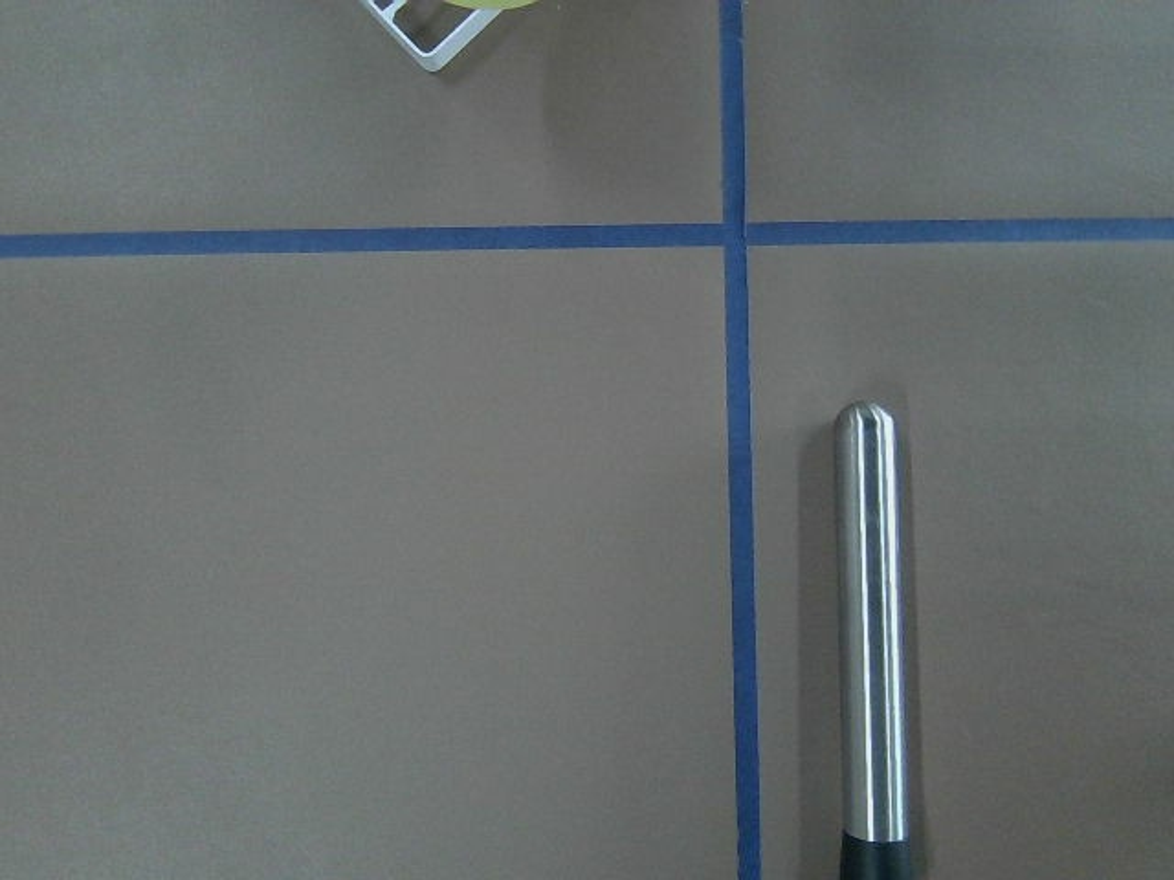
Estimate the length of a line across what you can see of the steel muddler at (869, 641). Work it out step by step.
Physical size ≈ 2.5 cm
Edge pixels: (841, 642), (903, 641)
Size in pixels = sqrt((903 - 841)^2 + (642 - 641)^2) = 62 px
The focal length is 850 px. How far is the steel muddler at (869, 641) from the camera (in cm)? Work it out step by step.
Distance from the camera = focal length * physical size / size in pixels = 850 * 2.5 / 62 = 34.3 cm
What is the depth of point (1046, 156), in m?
0.367
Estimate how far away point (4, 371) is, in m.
0.362
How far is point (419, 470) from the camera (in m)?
0.361
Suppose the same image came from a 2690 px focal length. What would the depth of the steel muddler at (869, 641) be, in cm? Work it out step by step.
Distance from the camera = focal length * physical size / size in pixels = 2690 * 2.5 / 62 = 108.5 cm
